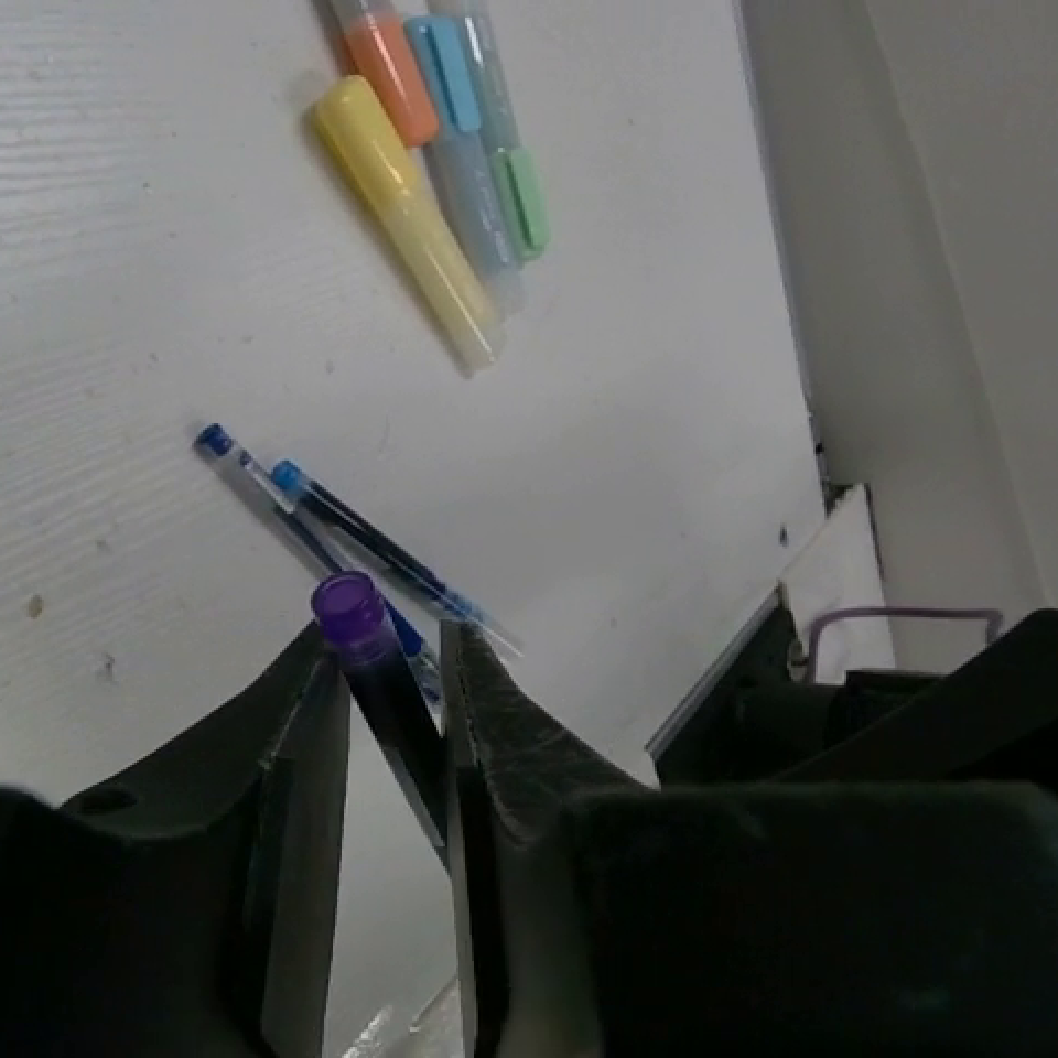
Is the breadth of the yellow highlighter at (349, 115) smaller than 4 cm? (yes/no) yes
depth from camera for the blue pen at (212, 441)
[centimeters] 26.3 cm
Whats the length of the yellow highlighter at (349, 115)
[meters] 0.119 m
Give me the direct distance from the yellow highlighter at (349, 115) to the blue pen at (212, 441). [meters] 0.124 m
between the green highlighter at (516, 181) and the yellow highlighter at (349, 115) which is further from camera the green highlighter
